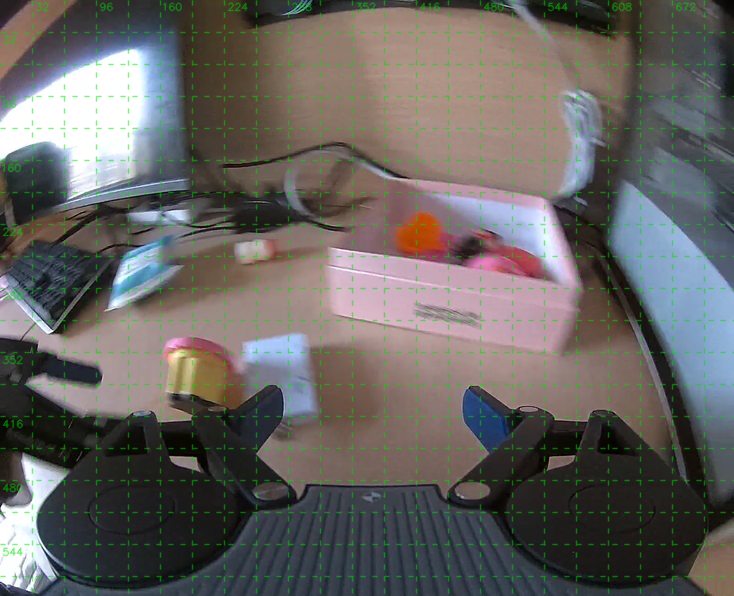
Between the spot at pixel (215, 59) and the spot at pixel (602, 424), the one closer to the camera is the spot at pixel (602, 424).
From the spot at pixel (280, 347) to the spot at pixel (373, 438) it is 3.9 inches.
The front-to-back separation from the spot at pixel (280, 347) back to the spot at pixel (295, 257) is 5.4 inches.
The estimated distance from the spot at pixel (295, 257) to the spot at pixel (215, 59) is 14.2 inches.
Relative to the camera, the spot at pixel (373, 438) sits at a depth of 8.3 inches.
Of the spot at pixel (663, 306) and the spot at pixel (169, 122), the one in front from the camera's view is the spot at pixel (663, 306).
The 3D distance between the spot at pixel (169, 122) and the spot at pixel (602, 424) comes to 19.0 inches.
